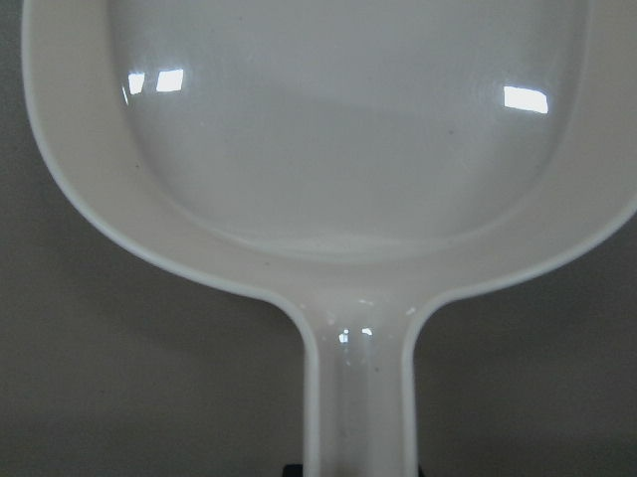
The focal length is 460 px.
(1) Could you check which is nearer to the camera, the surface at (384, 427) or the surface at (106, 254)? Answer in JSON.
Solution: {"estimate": "surface at (384, 427)"}
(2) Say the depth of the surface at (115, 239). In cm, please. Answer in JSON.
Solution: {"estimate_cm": 14.5}
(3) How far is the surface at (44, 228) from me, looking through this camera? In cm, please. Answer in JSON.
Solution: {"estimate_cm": 19.8}
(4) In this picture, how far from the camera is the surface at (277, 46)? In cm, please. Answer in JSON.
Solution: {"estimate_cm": 19.4}
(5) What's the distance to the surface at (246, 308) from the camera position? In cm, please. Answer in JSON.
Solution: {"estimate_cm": 20.3}
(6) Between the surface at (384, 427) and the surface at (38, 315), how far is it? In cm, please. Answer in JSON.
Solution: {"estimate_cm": 15.7}
